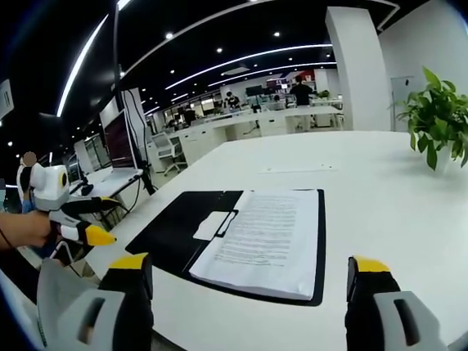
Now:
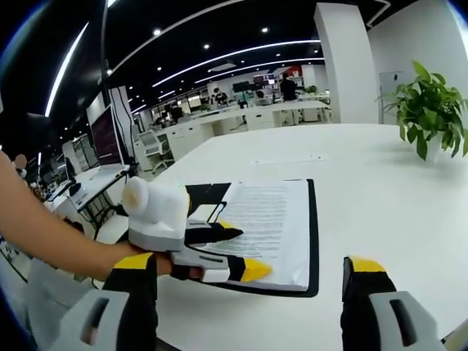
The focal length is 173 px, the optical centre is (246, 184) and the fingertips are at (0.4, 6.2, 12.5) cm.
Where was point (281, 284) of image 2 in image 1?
[287, 292]
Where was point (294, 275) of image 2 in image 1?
[299, 284]
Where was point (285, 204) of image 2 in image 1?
[295, 214]
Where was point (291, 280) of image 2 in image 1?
[297, 289]
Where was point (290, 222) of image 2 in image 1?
[299, 232]
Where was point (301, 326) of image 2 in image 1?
[303, 332]
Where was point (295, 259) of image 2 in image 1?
[302, 269]
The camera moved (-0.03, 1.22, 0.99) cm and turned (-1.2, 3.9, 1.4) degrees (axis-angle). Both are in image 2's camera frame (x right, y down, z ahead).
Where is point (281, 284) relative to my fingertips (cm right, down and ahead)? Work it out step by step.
Match in image 1: (287, 292)
Lens distortion: too large to triangulate
Depth by eye ≈ 20.2 cm
Right of the camera ≈ 4.8 cm
Down from the camera ≈ 13.5 cm
From the fingertips = (right, down, depth) − fingertips = (4.8, 13.5, 20.2) − (0.4, 6.2, 12.5) = (4.4, 7.3, 7.7) cm
Between the fingers? no
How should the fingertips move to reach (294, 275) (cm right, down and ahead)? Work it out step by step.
Match in image 1: (299, 284)
Lens distortion: too large to triangulate
Depth by eye ≈ 20.9 cm
Right of the camera ≈ 6.6 cm
Down from the camera ≈ 12.6 cm
From the fingertips = (right, down, depth) − fingertips = (6.6, 12.6, 20.9) − (0.4, 6.2, 12.5) = (6.2, 6.4, 8.4) cm
Between the fingers? no
